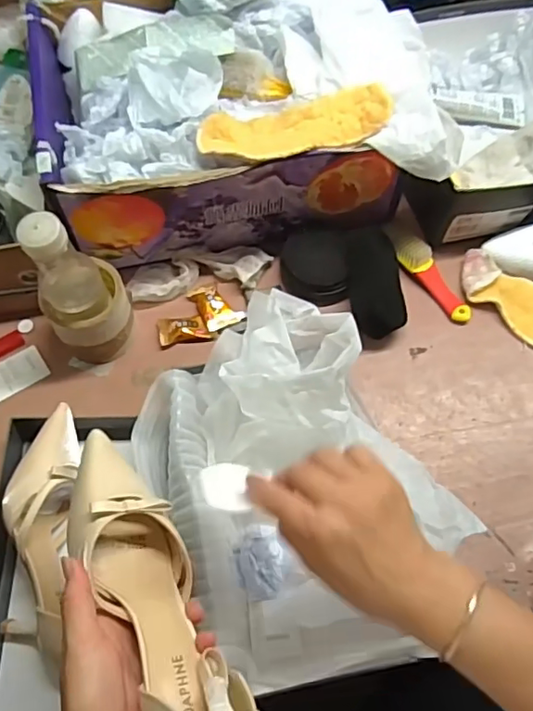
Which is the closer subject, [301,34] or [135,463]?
[135,463]

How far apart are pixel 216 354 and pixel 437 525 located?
24.2 centimetres

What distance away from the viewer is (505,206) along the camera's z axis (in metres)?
0.69

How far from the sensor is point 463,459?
0.60m

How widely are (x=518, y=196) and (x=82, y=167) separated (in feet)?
1.60

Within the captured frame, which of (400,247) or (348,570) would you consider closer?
(348,570)

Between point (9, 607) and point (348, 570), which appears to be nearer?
point (348, 570)

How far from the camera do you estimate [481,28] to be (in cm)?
81.9

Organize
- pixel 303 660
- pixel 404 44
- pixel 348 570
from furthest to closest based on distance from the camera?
1. pixel 404 44
2. pixel 303 660
3. pixel 348 570

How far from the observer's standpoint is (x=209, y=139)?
1.979 ft

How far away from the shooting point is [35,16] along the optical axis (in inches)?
27.64

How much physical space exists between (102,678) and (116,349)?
38.3cm

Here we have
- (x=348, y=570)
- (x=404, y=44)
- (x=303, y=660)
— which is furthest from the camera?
(x=404, y=44)

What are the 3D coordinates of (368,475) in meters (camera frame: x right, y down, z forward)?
(0.065, 0.078, 0.361)

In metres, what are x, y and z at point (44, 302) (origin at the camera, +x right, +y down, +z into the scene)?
(-0.229, -0.052, 0.586)

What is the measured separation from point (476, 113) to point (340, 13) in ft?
0.91

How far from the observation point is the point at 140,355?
65.3 centimetres

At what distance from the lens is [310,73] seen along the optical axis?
2.113 ft

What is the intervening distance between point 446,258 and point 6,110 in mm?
573

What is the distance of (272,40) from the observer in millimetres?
675

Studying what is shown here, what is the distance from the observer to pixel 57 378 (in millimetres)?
642

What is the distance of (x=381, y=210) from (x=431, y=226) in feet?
0.21

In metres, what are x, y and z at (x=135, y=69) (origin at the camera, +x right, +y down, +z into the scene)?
(-0.140, -0.303, 0.633)
